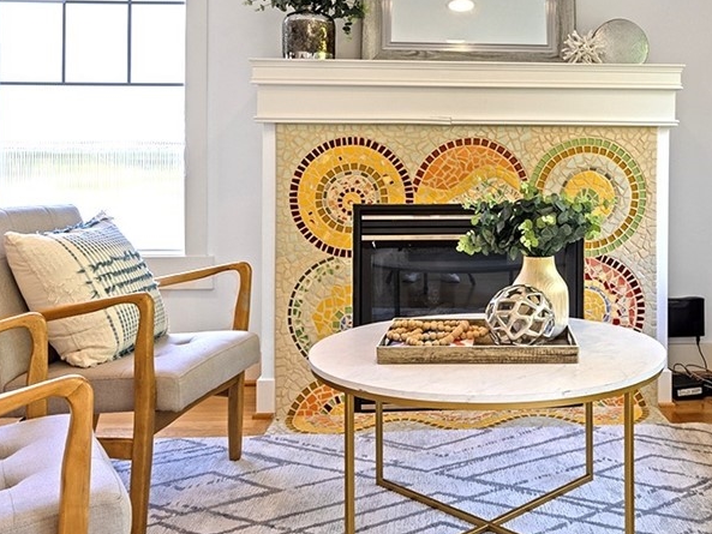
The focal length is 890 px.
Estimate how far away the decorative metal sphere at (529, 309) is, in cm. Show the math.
Edge pixels: (485, 316), (557, 316)
Real size ≈ 18.7 cm
Size in the image = 557 − 485 = 72 px
Distance = focal length × real size ÷ size in the image = 890 × 18.7 ÷ 72 = 231.2 cm
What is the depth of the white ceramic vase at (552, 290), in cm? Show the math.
Edge pixels: (522, 256), (568, 324)
Real size ≈ 22.6 cm
Size in the image = √((568 − 522)² + (324 − 256)²) = 82 px
Distance = focal length × real size ÷ size in the image = 890 × 22.6 ÷ 82 = 245.3 cm
